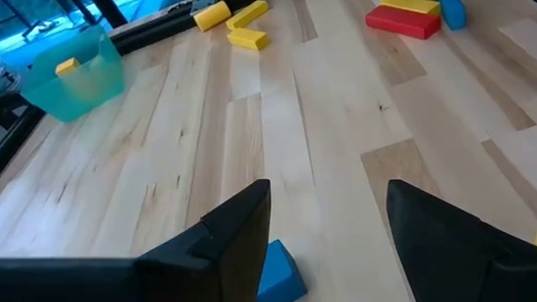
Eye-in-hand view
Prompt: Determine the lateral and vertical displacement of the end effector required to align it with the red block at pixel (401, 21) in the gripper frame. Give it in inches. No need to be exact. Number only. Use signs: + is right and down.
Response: [+4, -2]

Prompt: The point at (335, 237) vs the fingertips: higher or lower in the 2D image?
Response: lower

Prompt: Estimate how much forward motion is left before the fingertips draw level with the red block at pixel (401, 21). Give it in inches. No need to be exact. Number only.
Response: 12

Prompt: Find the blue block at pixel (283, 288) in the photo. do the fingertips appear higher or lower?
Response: higher

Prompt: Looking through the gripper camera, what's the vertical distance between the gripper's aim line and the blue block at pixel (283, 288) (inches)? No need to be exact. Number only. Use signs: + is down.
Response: +4

